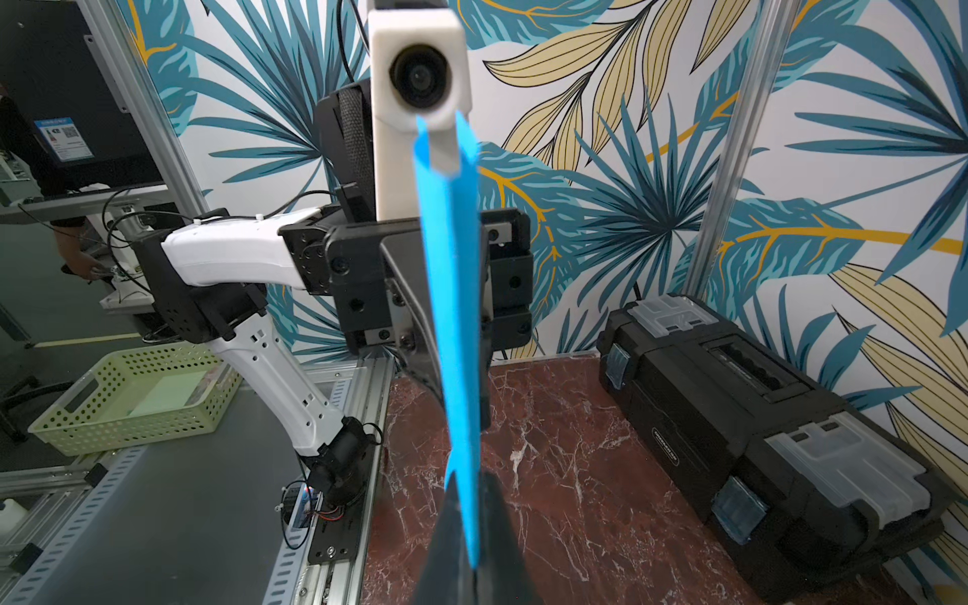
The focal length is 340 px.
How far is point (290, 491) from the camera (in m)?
0.584
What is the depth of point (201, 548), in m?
0.520
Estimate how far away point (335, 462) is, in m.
0.479
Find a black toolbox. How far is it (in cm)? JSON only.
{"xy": [759, 409], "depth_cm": 44.7}
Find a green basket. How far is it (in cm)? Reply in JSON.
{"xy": [130, 403], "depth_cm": 75.8}
